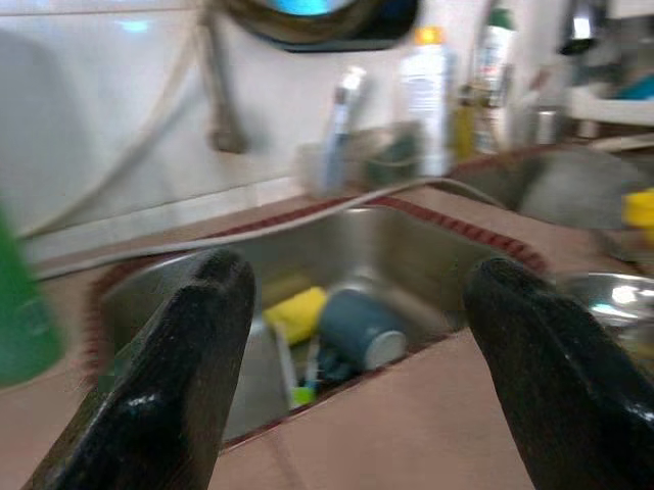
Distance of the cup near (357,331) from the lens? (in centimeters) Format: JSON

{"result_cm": 49}

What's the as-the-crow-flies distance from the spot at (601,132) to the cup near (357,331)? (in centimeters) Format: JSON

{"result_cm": 69}

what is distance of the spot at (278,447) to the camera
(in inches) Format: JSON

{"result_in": 9}

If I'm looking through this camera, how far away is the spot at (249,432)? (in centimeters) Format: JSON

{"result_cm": 25}

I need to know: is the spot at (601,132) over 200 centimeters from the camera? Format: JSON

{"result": false}

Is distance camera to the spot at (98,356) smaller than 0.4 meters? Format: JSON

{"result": true}

